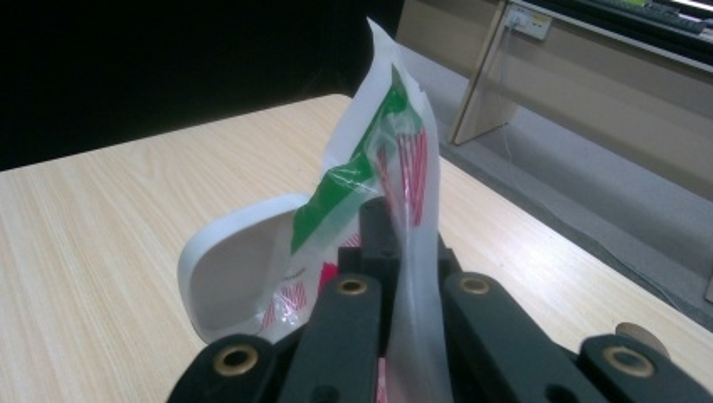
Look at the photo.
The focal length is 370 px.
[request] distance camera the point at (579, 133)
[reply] The distance between the lens and the point at (579, 133) is 1473 millimetres.
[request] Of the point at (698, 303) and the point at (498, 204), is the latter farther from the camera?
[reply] nope
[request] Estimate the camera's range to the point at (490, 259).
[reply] The image puts the point at (490, 259) at a depth of 406 millimetres.
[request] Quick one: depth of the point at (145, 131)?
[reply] The distance between the lens and the point at (145, 131) is 749 millimetres.
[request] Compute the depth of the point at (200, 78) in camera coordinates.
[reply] The distance from the camera to the point at (200, 78) is 780 millimetres.
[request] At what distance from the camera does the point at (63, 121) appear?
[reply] From where the picture was taken, the point at (63, 121) is about 628 millimetres away.
